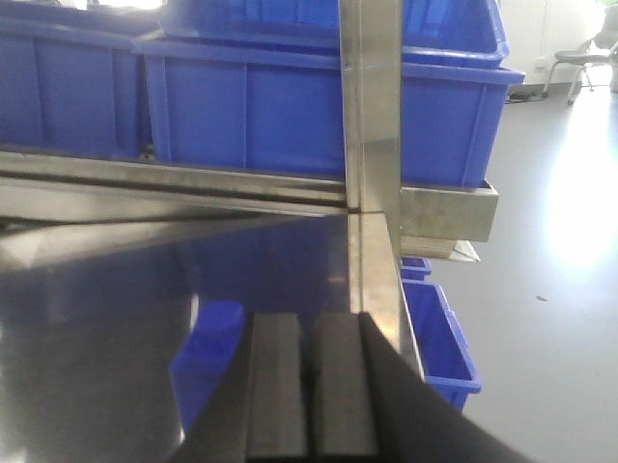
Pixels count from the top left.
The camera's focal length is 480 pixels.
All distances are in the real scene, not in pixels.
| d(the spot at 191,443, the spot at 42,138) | 70.7 cm. |
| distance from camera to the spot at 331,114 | 59.0 cm. |
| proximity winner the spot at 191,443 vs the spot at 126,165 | The spot at 191,443. |
